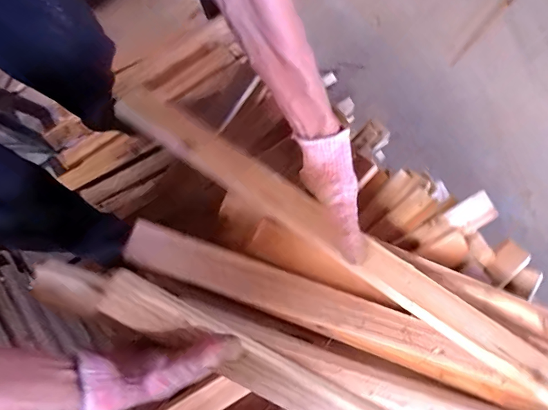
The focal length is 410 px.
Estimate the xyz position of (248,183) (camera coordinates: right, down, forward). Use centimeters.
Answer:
(-2.7, -2.4, 47.7)

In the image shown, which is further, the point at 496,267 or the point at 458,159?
the point at 458,159

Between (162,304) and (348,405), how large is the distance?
0.700ft

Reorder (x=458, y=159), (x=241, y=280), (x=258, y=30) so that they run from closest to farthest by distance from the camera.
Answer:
1. (x=258, y=30)
2. (x=241, y=280)
3. (x=458, y=159)

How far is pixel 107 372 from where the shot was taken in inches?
15.59

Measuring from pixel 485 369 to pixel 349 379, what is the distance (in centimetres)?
15.2

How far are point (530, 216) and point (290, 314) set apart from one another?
1.435 meters

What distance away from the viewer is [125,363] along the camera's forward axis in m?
0.408

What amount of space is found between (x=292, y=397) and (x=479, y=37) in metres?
1.852

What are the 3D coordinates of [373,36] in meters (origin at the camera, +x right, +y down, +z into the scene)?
(0.465, -0.776, 1.857)

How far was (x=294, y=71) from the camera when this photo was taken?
40.0 cm

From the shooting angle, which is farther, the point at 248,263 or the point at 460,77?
the point at 460,77

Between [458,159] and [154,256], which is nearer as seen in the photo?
[154,256]

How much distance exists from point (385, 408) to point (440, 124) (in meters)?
1.493

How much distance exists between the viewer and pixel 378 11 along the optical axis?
187.8 centimetres

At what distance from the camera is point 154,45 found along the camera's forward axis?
74.21 inches

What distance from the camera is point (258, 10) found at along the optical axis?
367mm

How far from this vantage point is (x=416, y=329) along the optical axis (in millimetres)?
428

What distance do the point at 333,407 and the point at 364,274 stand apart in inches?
5.55

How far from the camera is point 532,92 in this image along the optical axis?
162.6cm

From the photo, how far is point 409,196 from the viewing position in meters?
0.586

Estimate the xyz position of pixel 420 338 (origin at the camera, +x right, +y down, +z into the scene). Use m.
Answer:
(0.161, 0.148, 0.427)

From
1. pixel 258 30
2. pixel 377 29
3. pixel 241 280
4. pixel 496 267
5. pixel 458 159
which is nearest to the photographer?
pixel 258 30
